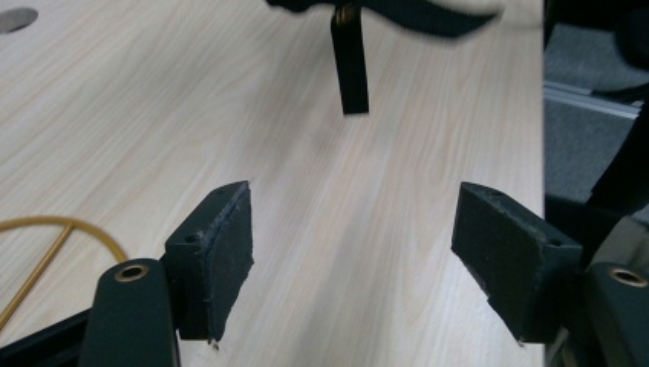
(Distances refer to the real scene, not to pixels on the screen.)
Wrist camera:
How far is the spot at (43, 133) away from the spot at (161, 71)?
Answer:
About 10.3 centimeters
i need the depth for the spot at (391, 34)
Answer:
About 32.5 centimeters
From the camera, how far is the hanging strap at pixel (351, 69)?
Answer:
About 20.3 centimeters
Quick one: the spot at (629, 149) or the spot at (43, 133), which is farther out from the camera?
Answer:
The spot at (629, 149)
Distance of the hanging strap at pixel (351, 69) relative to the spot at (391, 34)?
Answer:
About 15.3 centimeters
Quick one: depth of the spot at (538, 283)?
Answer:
About 7.0 centimeters
